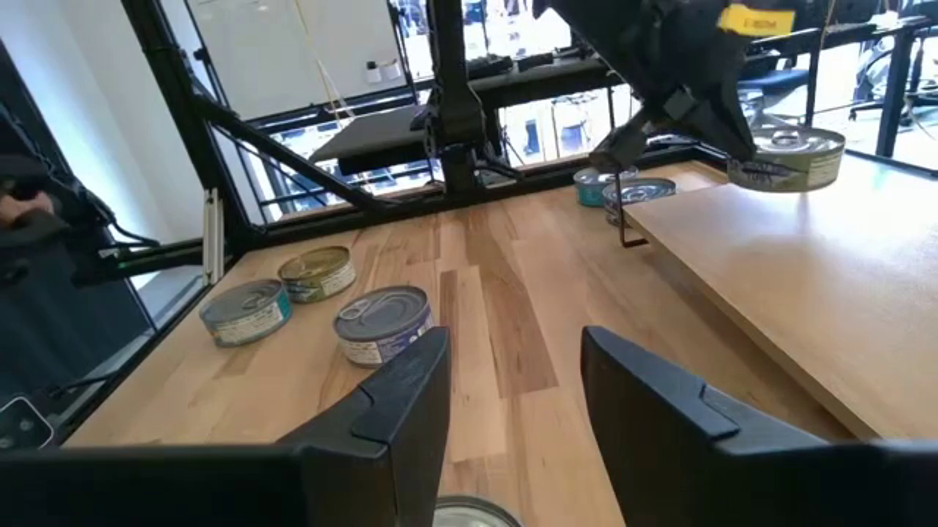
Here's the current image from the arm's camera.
Which way should you move, and how far in each direction, so you point directly at the green albacore tuna can located at (799, 152)? A rough figure will do.
Answer:
25 cm right and 1 cm up in the end effector's frame.
How far ahead, along the approach direction, is the green albacore tuna can located at (799, 152) from the gripper fingers? A rough figure will do.
Answer:
That'd be 30 cm.
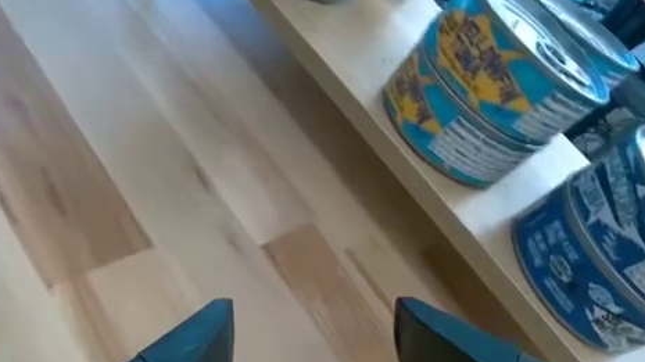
Which way should you move, and how far in each direction, so you point directly at the blue-labelled can located at (452, 139)? A rough figure will do.
Answer:
7 cm right and 3 cm up in the end effector's frame.
How far ahead, along the approach direction, is the blue-labelled can located at (452, 139) from the gripper fingers? A rough figure will do.
Answer:
That'd be 12 cm.
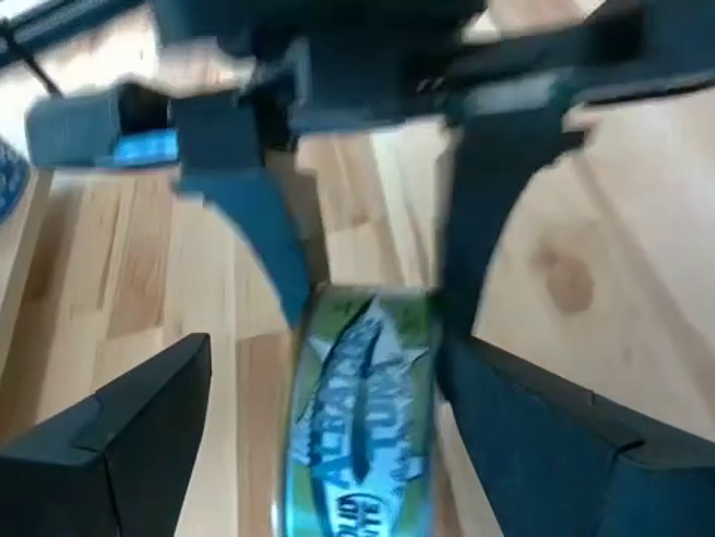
Which way should you move, and how far in each direction, so you point directly at the green-labelled albacore tuna can located at (356, 479)? A rough figure will do.
Answer:
0 cm right and 2 cm down in the end effector's frame.
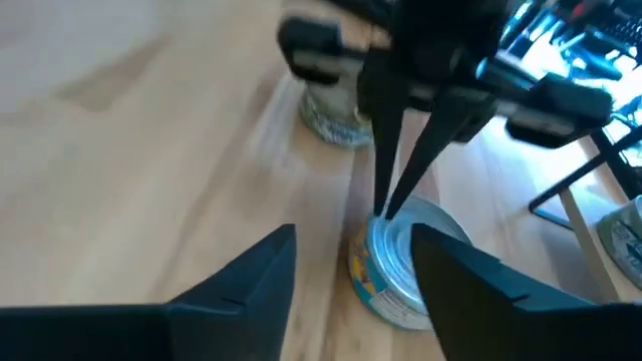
Which way should you move, and how far in each direction, so you point directly at the silver-lidded can located at (379, 260)? A rough figure will do.
Answer:
2 cm right and 5 cm down in the end effector's frame.
